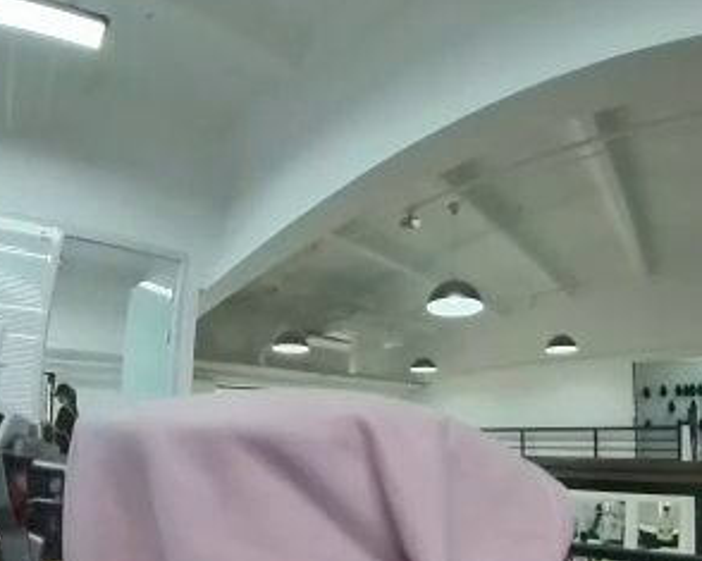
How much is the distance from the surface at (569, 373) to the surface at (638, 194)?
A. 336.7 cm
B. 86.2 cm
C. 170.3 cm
A

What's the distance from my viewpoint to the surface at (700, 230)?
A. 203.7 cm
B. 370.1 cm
B

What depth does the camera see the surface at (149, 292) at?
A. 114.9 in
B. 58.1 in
A

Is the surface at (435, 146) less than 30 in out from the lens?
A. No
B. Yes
A

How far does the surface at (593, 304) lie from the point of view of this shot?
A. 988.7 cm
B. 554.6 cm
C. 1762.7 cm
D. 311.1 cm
B

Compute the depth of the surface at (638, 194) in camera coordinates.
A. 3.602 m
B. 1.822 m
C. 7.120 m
A

